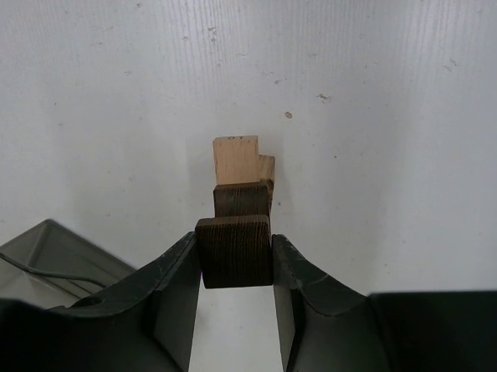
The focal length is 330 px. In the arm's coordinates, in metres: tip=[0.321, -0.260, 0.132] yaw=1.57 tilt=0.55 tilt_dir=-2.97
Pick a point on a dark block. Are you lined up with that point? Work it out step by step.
Dark block: pixel (233, 244)
Going straight down, the gripper lands at: (235, 240)
Offset right in the picture ≈ 0.002 m
Offset up in the picture ≈ 0.006 m
Picture right, in the arm's axes = (cos(yaw), sin(yaw)) = (cos(1.57), sin(1.57)) = (0.001, 1.000)
Picture up, in the arm's axes = (-sin(yaw), cos(yaw)) = (-1.000, 0.001)
Move = offset right × picture right + offset up × picture up = 0.002 × (0.001, 1.000) + 0.006 × (-1.000, 0.001) = (-0.006, 0.002) m
Target = tip + move = (0.321, -0.260) + (-0.006, 0.002) = (0.315, -0.258) m
Distance to move = √((-0.006)² + 0.002²) = 0.006 m
Lined up (within 0.02 m)? 0.006 < 0.02, so yes
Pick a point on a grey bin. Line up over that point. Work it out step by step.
Grey bin: pixel (48, 267)
Going straight down, the gripper lands at: (235, 240)
Offset right in the picture ≈ -0.159 m
Offset up in the picture ≈ -0.065 m
Picture right, in the arm's axes = (cos(yaw), sin(yaw)) = (cos(1.57), sin(1.57)) = (0.001, 1.000)
Picture up, in the arm's axes = (-sin(yaw), cos(yaw)) = (-1.000, 0.001)
Move = offset right × picture right + offset up × picture up = -0.159 × (0.001, 1.000) + (-0.065) × (-1.000, 0.001) = (0.065, -0.159) m
Target = tip + move = (0.321, -0.260) + (0.065, -0.159) = (0.386, -0.419) m
Distance to move = √(0.065² + (-0.159)²) = 0.172 m
Lined up before moving (within 0.02 m)? 0.172 ≥ 0.02, so no
